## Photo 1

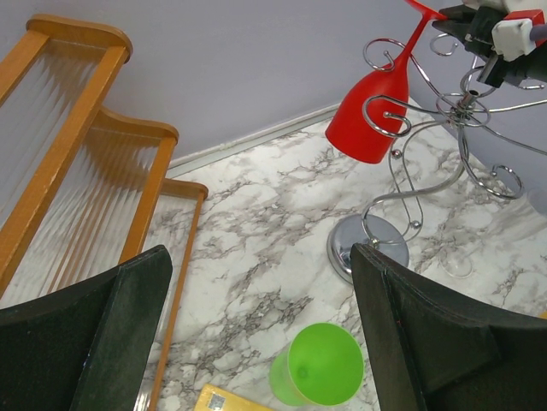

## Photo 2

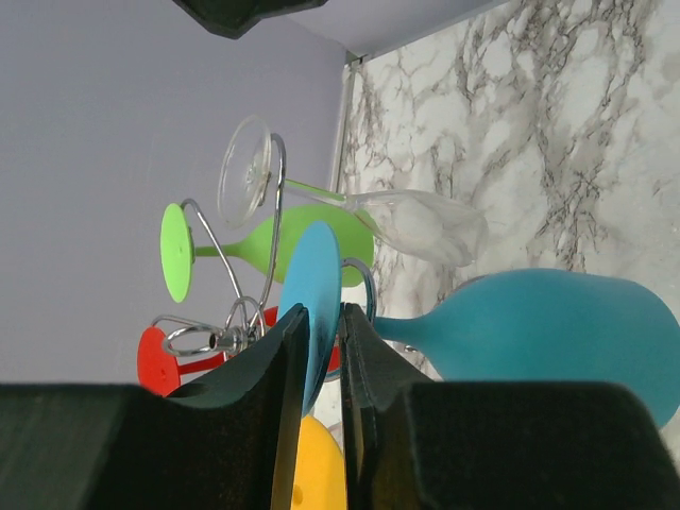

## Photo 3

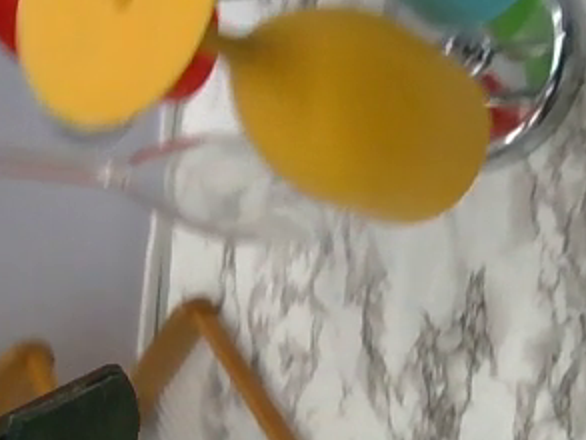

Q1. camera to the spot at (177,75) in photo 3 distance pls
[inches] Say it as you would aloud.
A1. Eight inches

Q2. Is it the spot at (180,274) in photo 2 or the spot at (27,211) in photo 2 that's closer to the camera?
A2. The spot at (180,274) in photo 2

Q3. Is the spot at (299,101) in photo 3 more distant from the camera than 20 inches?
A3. No

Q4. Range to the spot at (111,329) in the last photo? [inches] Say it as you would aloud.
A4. Thirty inches

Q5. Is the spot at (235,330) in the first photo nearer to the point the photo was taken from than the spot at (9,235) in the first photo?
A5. No

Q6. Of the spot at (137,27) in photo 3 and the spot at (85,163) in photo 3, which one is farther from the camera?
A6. The spot at (85,163) in photo 3

